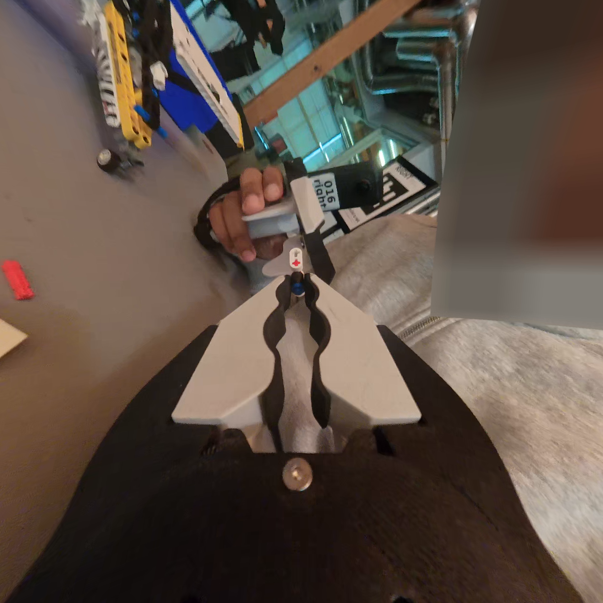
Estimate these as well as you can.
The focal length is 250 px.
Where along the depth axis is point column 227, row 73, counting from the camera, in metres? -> It's about 1.70 metres away.
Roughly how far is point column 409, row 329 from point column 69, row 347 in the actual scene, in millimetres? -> The distance is about 234 millimetres.
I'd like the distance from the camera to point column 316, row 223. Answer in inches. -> Its depth is about 6 inches.
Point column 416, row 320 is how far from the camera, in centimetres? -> 23 centimetres, roughly.
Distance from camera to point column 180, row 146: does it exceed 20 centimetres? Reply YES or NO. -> YES
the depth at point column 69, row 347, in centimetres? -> I'd estimate 10 centimetres.
